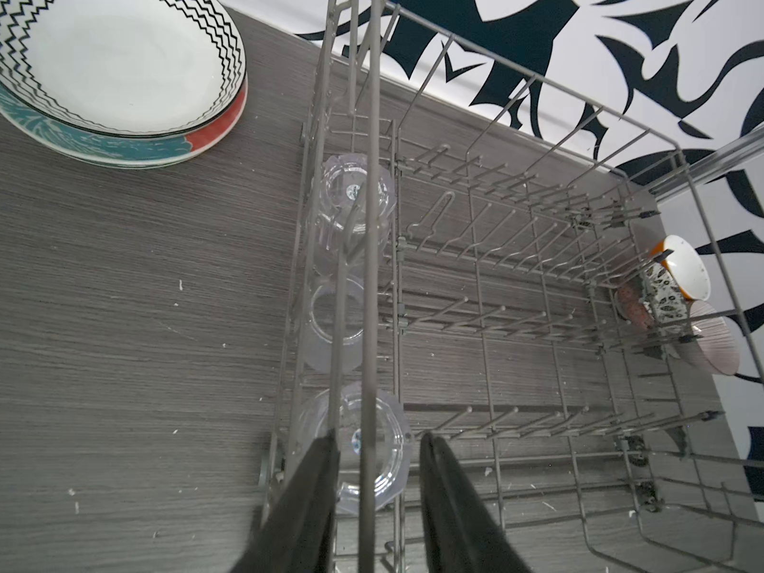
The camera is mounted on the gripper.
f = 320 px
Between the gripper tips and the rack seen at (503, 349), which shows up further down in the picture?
The gripper tips are further down in the picture.
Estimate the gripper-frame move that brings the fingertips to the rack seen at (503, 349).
Shift 16.9 cm to the right, 18.0 cm down and 26.9 cm forward.
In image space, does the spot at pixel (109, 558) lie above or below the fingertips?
The spot at pixel (109, 558) appears below the fingertips in the picture.
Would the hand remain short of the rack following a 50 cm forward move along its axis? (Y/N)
N
